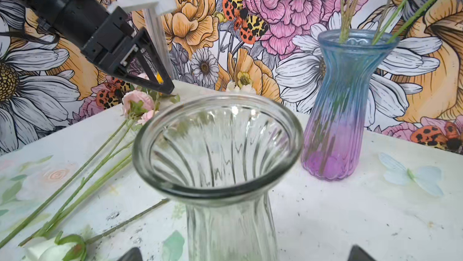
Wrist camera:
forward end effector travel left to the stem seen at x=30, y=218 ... 0.186 meters
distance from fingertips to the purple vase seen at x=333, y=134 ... 0.286 meters
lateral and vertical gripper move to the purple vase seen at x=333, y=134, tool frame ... right: 0.147 meters and down: 0.056 meters
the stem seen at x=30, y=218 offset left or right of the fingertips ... left: 0.343 meters
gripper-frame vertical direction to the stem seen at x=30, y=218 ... down
